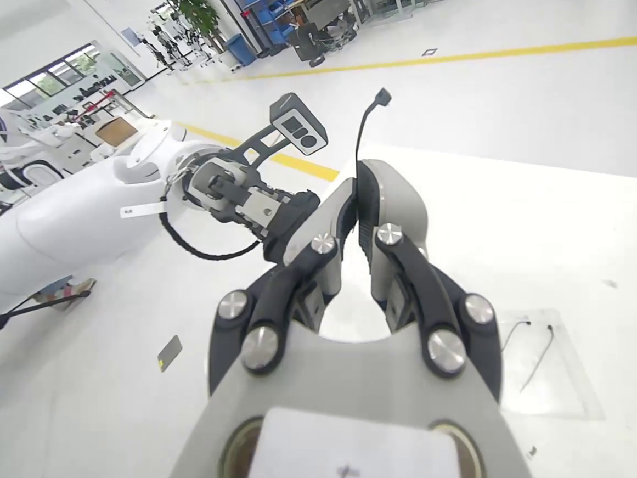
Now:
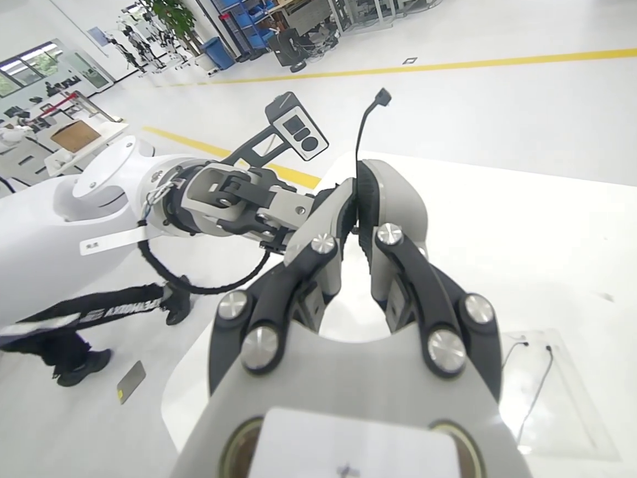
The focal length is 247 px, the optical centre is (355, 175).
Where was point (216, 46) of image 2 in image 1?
[238, 43]
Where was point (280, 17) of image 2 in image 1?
[299, 12]
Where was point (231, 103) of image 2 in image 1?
[253, 98]
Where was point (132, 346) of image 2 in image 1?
[168, 321]
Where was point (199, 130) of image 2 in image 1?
[224, 125]
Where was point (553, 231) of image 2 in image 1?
[562, 222]
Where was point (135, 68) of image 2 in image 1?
[164, 66]
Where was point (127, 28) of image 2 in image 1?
[156, 28]
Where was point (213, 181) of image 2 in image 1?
moved
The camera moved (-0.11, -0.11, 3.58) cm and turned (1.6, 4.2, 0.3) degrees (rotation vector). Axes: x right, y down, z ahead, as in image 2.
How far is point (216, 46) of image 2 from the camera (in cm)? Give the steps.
Same point in image 1: (238, 43)
Lens distortion: small
With the camera's turn undone = (238, 43) rotated by (-1.6, -4.2, -0.3) degrees = (216, 48)
Shift in y = 48 - 46 = 2 px, too small to triangulate
Estimated depth ≈ 483.3 cm
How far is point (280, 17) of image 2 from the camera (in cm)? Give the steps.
Same point in image 1: (299, 12)
Lens distortion: small
With the camera's turn undone = (299, 12) rotated by (-1.6, -4.2, -0.3) degrees = (280, 19)
Shift in y = 19 - 17 = 2 px, too small to triangulate
Estimated depth ≈ 376.4 cm
